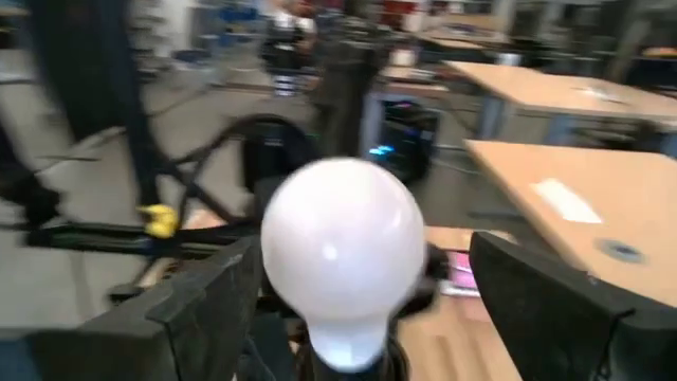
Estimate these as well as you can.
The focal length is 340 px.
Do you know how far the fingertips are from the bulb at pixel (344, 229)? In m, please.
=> 0.01
